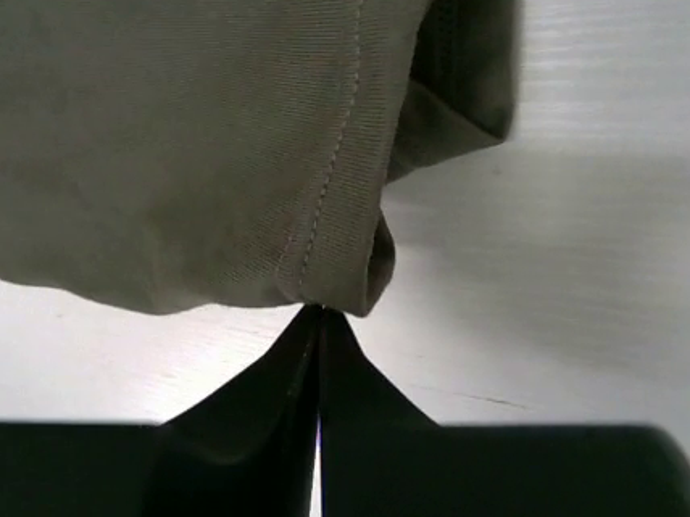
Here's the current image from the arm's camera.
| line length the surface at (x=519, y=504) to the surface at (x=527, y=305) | 153 mm |
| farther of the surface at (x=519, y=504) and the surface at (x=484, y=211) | The surface at (x=484, y=211) |
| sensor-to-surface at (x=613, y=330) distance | 172 mm |
